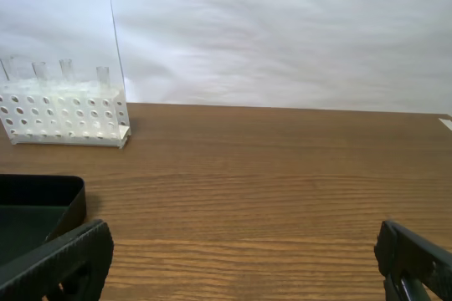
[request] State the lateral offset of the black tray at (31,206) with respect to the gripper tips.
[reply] Should be 26.8 cm to the left.
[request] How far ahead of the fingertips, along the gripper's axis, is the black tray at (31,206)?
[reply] 15.2 cm.
